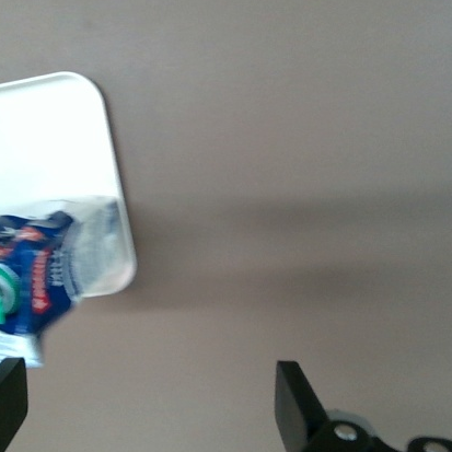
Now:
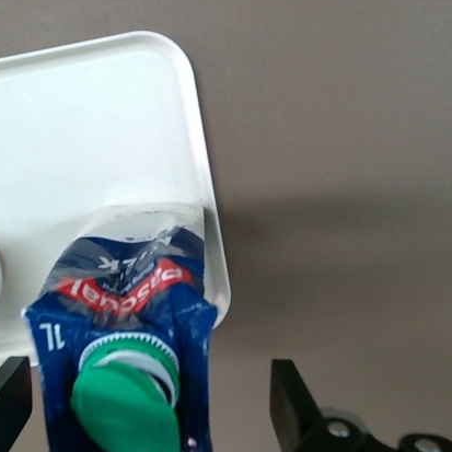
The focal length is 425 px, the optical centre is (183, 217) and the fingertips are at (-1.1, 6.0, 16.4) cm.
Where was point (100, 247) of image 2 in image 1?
[10, 221]
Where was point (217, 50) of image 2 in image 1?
[123, 86]
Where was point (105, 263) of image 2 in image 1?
[6, 230]
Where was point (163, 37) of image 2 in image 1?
[81, 77]
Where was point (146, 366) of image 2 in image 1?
out of view
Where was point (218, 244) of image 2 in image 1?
[122, 226]
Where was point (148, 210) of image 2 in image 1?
[56, 199]
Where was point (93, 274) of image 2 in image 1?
out of view
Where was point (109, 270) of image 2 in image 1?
[6, 234]
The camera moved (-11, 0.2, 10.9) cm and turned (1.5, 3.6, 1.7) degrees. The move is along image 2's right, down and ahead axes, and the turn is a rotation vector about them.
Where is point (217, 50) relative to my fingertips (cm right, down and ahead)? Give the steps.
In image 1: (123, 86)
Lens distortion: small
With the camera's turn undone = (123, 86) rotated by (-1.5, -3.6, -1.7) degrees = (92, 99)
Shift in x = 92 - 217 = -125 px
Pixels from centre = 92 - 183 = -91 px
Depth = (focal length * move right - pixels from centre * move ahead) / shift = (425 * (-11) - (-91) * 10.9) / (-125) = (-4675 - (-991.9)) / (-125) = -3683.1 / (-125) = 29.5 cm
Right of the camera = (x - centre x) * depth / focal length = (217 - 183) * 29.5 / 425 = 2.4 cm
Down from the camera = (y - centre y) * depth / focal length = (50 - 217) * 29.5 / 425 = -11.6 cm
From the fingertips = (right, down, depth) - fingertips = (2.4, -11.6, 29.5) - (-1.1, 6.0, 16.4) = (3.5, -17.6, 13.1) cm
Between the fingers? no
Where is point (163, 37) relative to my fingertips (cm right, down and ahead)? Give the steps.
In image 1: (81, 77)
Lens distortion: small
With the camera's turn undone = (81, 77) rotated by (-1.5, -3.6, -1.7) degrees = (49, 90)
Shift in x = 49 - 163 = -114 px
Pixels from centre = 49 - 183 = -134 px
Depth = (focal length * move right - pixels from centre * move ahead) / shift = (425 * (-11) - (-134) * 10.9) / (-114) = (-4675 - (-1460.6)) / (-114) = -3214.4 / (-114) = 28.2 cm
Right of the camera = (x - centre x) * depth / focal length = (163 - 183) * 28.2 / 425 = -1.3 cm
Down from the camera = (y - centre y) * depth / focal length = (37 - 217) * 28.2 / 425 = -11.9 cm
From the fingertips = (right, down, depth) - fingertips = (-1.3, -11.9, 28.2) - (-1.1, 6.0, 16.4) = (-0.2, -17.9, 11.8) cm
Between the fingers? no
